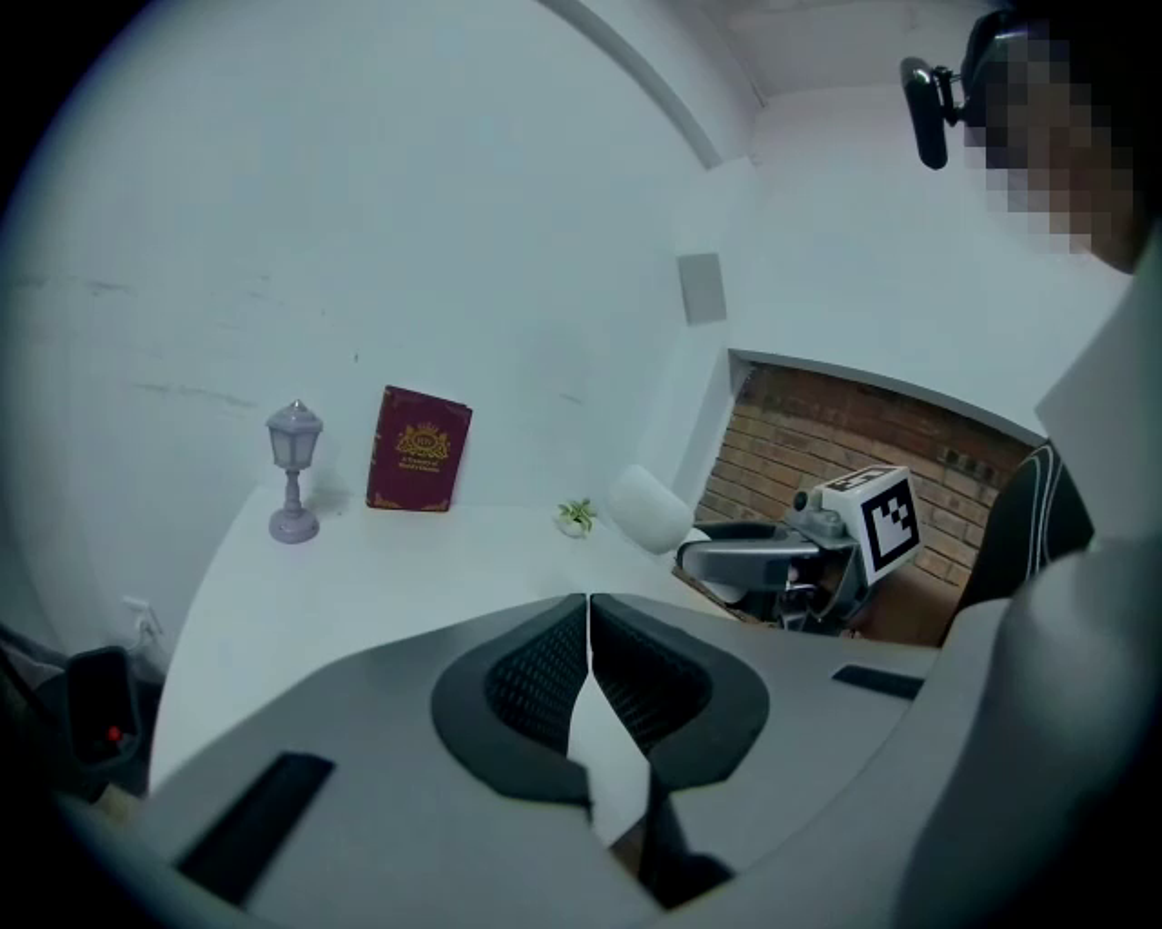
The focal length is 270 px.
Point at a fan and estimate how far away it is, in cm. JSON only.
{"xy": [645, 505], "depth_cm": 18.8}
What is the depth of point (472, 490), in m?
0.59
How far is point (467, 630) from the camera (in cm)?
6.9
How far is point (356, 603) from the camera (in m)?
0.25
